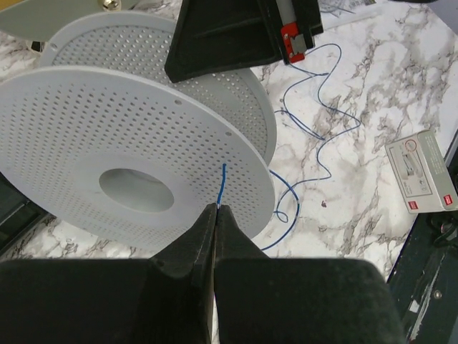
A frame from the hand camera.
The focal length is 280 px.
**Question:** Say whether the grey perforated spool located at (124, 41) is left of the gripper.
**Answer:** Yes

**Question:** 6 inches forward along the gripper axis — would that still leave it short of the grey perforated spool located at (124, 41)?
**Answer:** No

